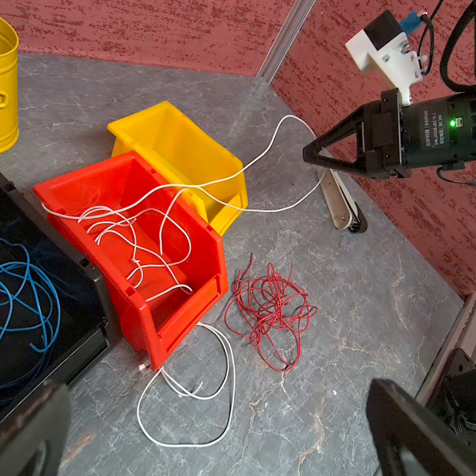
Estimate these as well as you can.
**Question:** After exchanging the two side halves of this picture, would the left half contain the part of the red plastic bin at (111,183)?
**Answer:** no

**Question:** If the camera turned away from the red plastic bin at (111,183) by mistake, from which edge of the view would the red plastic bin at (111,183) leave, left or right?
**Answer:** left

